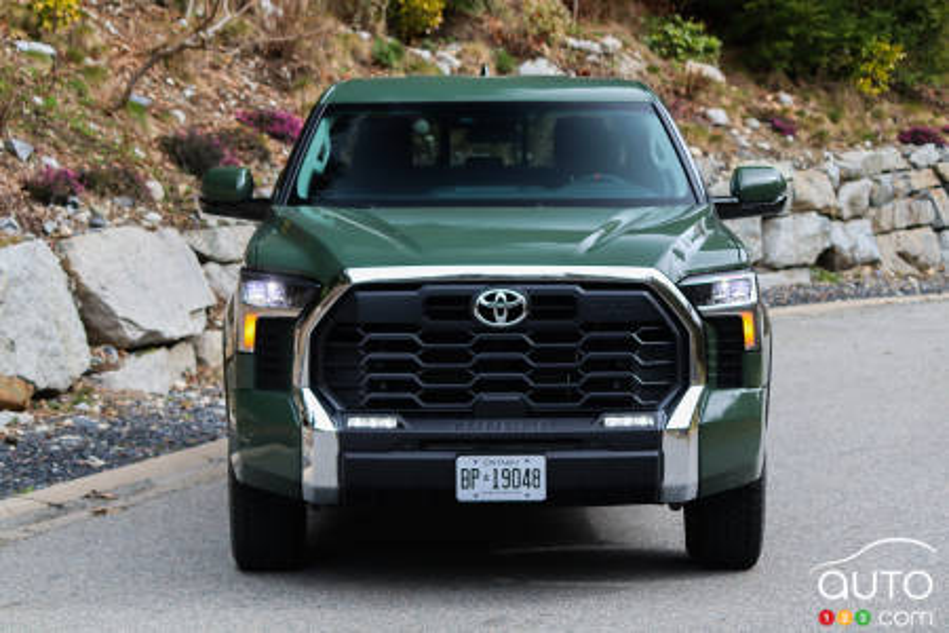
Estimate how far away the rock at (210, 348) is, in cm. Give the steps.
Edge pixels: (209, 329), (209, 368)
Real size ≈ 28.4 cm
Apparent size = 368 - 329 = 39 px
Focal length ≈ 1850 px
Depth = focal length * real size / apparent size = 1850 * 28.4 / 39 = 1347.2 cm
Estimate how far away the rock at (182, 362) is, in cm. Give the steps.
Edge pixels: (180, 342), (180, 380)
Real size ≈ 26.9 cm
Apparent size = 380 - 342 = 38 px
Depth = focal length * real size / apparent size = 1850 * 26.9 / 38 = 1309.6 cm
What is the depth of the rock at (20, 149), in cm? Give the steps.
Edge pixels: (4, 140), (31, 156)
Real size ≈ 22.9 cm
Apparent size = sqrt((31 - 4)^2 + (156 - 140)^2) = 31 px
Depth = focal length * real size / apparent size = 1850 * 22.9 / 31 = 1366.6 cm
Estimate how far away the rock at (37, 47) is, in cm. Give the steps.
Edge pixels: (13, 44), (56, 51)
Real size ≈ 36.0 cm
Apparent size = sqrt((56 - 13)^2 + (51 - 44)^2) = 44 px
Depth = focal length * real size / apparent size = 1850 * 36.0 / 44 = 1513.6 cm
